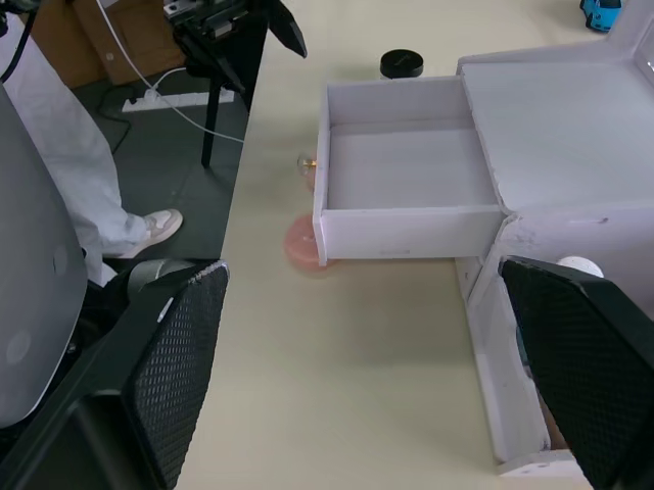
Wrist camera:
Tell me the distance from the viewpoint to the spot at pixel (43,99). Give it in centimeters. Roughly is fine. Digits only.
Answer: 85
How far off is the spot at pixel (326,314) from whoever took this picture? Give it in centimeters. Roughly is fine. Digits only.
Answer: 33
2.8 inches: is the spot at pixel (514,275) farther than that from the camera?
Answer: yes
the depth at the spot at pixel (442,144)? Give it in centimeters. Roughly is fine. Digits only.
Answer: 33
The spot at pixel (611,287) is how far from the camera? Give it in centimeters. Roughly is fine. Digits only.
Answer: 7
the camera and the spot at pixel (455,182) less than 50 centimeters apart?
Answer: yes
